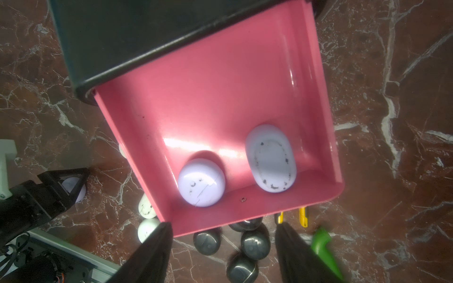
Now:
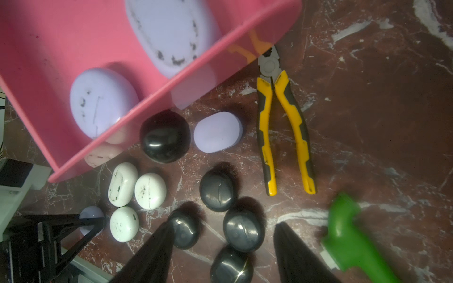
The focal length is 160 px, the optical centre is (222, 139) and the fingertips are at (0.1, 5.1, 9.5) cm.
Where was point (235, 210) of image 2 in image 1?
[252, 232]
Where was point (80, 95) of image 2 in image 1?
[193, 180]
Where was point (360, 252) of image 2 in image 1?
[327, 263]
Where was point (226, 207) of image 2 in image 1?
[246, 229]
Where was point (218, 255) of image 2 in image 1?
[233, 260]
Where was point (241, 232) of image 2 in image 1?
[255, 247]
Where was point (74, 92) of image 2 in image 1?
[186, 176]
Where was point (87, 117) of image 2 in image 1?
[193, 193]
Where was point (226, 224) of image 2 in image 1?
[244, 241]
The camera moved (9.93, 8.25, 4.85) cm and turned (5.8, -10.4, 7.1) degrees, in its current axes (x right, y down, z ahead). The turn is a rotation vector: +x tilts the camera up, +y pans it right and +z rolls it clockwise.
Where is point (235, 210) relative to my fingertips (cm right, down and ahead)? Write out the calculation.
Match in image 1: (252, 232)
Lens distortion: small
Corrected for the turn = (252, 232) rotated by (-5.8, 10.4, -7.1) degrees = (301, 255)
Disparity in x = 301 - 235 = 66 px
Pixels from centre = 301 - 222 = 79 px
Depth = (focal length * move right - pixels from centre * move ahead) / disparity = (160 * 9.93 - 79 * 4.85) / 66 = (1588.8 - 383.15) / 66 = 1205.65 / 66 = 18.3 cm
Right of the camera ≈ 1.5 cm
Down from the camera ≈ 7.7 cm
From the fingertips = (right, down, depth) - fingertips = (1.5, 7.7, 18.3) - (0.1, 5.1, 9.5) = (1.4, 2.6, 8.8) cm
Would the fingertips close on that exact spot? no
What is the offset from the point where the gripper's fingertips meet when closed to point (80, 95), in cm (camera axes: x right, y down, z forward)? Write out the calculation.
Match in image 1: (193, 180)
Lens distortion: small
Corrected for the turn = (193, 180) rotated by (-5.8, 10.4, -7.1) degrees = (228, 199)
Disparity in x = 228 - 80 = 148 px
Pixels from centre = 228 - 222 = 6 px
Depth = (focal length * move right - pixels from centre * move ahead) / disparity = (160 * 9.93 - 6 * 4.85) / 148 = (1588.8 - 29.1) / 148 = 1559.7 / 148 = 10.5 cm
Right of the camera ≈ -9.4 cm
Down from the camera ≈ -2.7 cm
From the fingertips = (right, down, depth) - fingertips = (-9.4, -2.7, 10.5) - (0.1, 5.1, 9.5) = (-9.5, -7.8, 1.0) cm
Would the fingertips close on that exact spot? no
